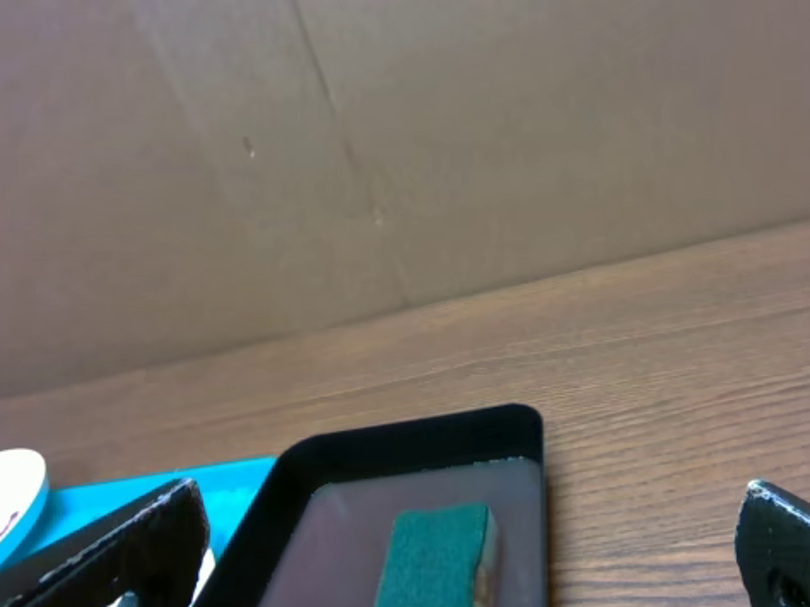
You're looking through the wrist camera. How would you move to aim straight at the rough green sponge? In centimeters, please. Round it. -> left: 2; down: 16
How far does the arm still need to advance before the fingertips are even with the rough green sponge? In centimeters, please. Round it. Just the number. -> 12
